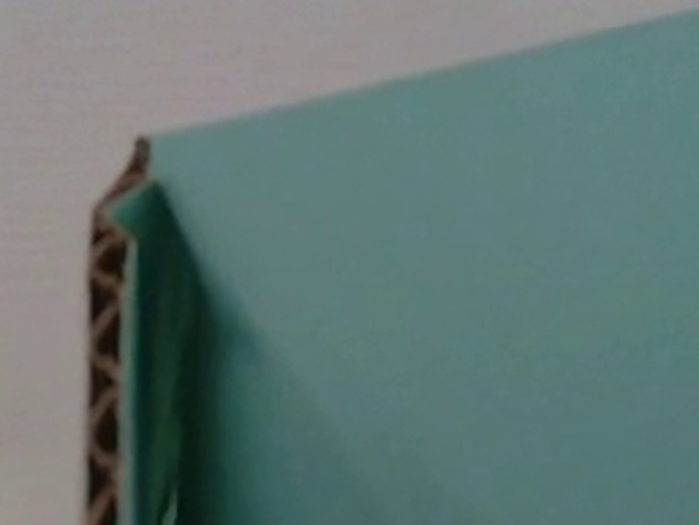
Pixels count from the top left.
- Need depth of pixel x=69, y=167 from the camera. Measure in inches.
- 8.8 in.
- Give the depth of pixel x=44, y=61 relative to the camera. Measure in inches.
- 9.0 in.
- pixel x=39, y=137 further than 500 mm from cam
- No.
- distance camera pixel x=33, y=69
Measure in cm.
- 22.6 cm.
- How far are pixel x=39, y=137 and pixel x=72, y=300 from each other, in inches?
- 1.4 in.
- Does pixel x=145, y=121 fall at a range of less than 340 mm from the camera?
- Yes.
